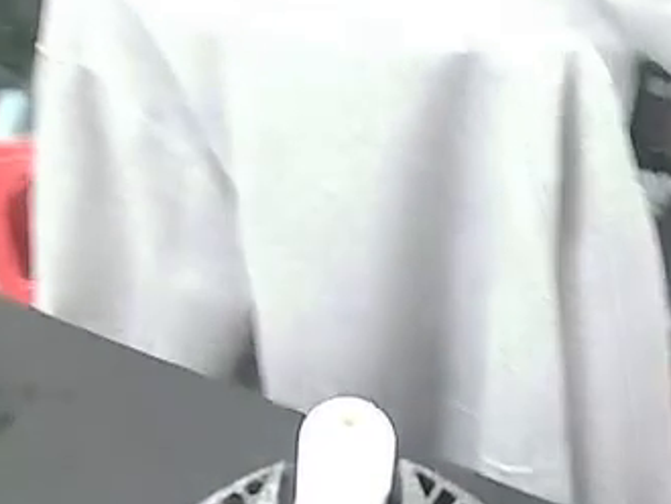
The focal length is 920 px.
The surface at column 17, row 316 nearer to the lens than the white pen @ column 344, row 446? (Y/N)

N.

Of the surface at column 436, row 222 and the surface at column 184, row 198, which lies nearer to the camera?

The surface at column 436, row 222.

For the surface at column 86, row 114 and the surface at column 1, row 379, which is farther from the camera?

The surface at column 86, row 114.

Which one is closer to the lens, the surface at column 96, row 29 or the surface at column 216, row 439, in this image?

The surface at column 216, row 439.

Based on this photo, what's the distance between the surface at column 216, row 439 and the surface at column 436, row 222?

25.2 cm.

